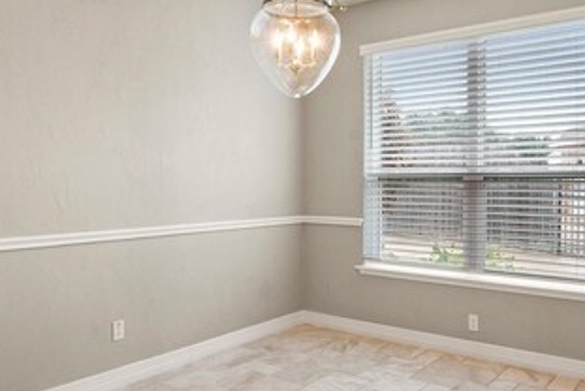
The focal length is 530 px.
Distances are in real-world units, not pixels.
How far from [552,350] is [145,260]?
2824 mm

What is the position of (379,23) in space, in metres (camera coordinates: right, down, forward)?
(0.74, -1.44, 4.37)

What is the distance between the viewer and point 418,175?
165 inches

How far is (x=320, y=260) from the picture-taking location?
4.79m

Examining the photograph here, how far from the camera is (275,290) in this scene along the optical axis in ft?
15.3

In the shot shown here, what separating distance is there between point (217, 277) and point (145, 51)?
1.71 m

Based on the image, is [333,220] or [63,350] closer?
[63,350]

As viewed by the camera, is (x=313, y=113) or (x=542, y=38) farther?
(x=313, y=113)

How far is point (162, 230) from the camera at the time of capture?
387 centimetres

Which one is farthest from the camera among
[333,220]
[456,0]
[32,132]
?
[333,220]

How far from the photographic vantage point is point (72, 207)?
343 cm

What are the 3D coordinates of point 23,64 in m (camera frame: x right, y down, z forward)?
(-1.47, -0.73, 3.20)

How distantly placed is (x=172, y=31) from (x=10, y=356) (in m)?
2.27

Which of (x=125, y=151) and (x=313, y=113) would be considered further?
(x=313, y=113)

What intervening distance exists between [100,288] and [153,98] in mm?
1293

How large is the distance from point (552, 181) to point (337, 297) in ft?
6.83

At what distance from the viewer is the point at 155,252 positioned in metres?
3.84

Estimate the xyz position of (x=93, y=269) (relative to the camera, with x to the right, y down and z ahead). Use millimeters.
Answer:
(-1211, 460, 3539)

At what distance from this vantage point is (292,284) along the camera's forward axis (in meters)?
4.83

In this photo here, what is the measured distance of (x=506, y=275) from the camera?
3729 millimetres

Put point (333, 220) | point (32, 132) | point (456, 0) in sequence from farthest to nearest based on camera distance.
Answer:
point (333, 220)
point (456, 0)
point (32, 132)

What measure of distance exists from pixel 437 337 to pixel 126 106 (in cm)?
277

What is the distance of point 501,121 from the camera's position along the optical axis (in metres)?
3.70
